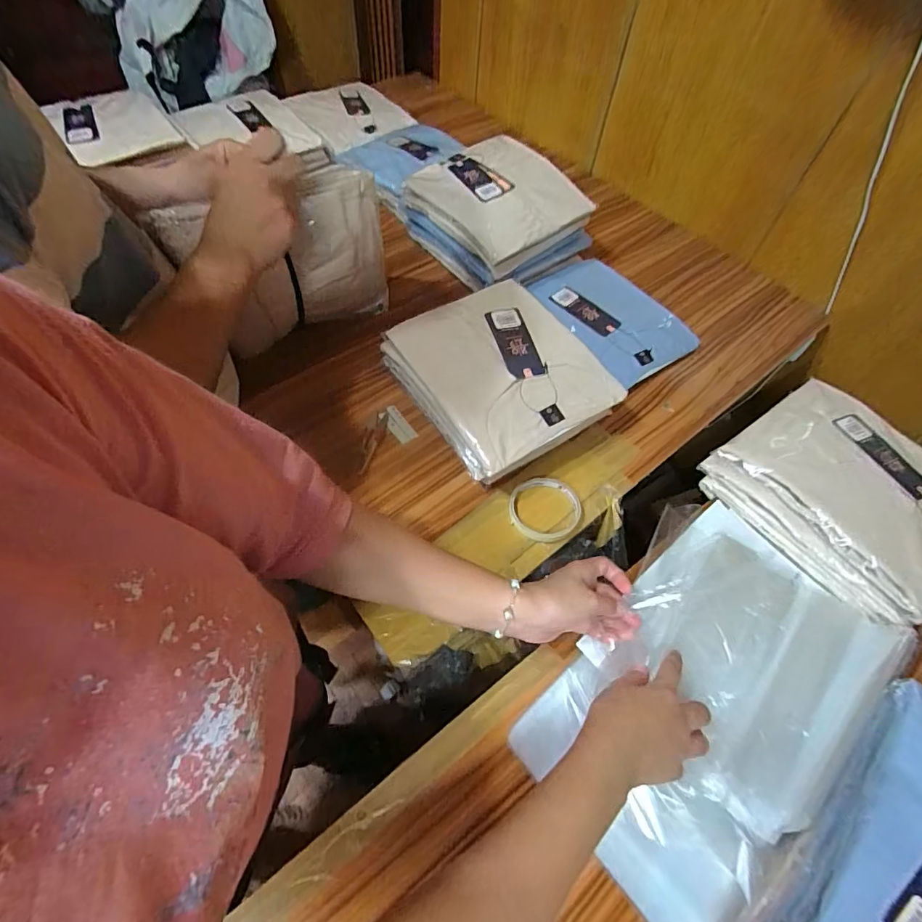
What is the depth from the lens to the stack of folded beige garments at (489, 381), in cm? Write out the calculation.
Opposite edges: (446, 304), (557, 446)
Actual size across the view ≈ 24.3 cm
Apparent size = sqrt((557 - 446)^2 + (446 - 304)^2) = 180 px
Focal length ≈ 460 px
Depth = focal length * actual size / apparent size = 460 * 24.3 / 180 = 62.1 cm
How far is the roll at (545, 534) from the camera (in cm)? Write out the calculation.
Opposite edges: (508, 510), (583, 510)
Actual size across the view ≈ 9.2 cm
Apparent size = 583 - 508 = 75 px
Depth = focal length * actual size / apparent size = 460 * 9.2 / 75 = 56.4 cm
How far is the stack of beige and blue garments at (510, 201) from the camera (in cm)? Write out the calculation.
Opposite edges: (427, 166), (534, 263)
Actual size across the view ≈ 24.4 cm
Apparent size = sqrt((534 - 427)^2 + (263 - 166)^2) = 144 px
Depth = focal length * actual size / apparent size = 460 * 24.4 / 144 = 77.9 cm
